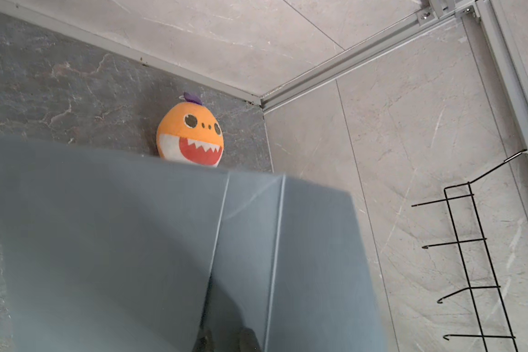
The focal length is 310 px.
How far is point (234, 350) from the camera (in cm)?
9.1
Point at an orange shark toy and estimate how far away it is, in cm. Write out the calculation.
Pixel: (188, 133)
Endpoints: (159, 124), (222, 132)
Span in the image = √((222 − 159)² + (132 − 124)²) = 64 px
Physical span ≈ 10.4 cm
Depth = focal length × physical span ÷ span in the image = 310 × 10.4 ÷ 64 = 50.4 cm
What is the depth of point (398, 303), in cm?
64.5
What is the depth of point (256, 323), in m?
0.104
